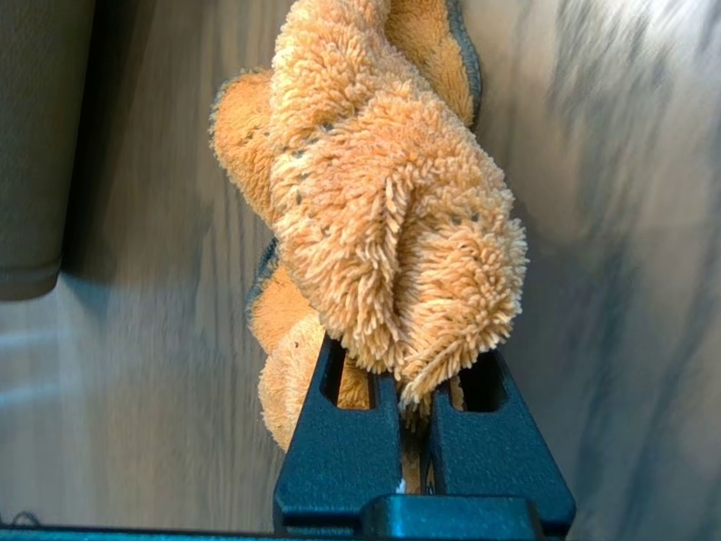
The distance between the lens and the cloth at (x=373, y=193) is 3.4 inches.
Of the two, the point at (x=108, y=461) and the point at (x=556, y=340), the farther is the point at (x=108, y=461).
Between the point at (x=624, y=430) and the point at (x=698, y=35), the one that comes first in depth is the point at (x=698, y=35).
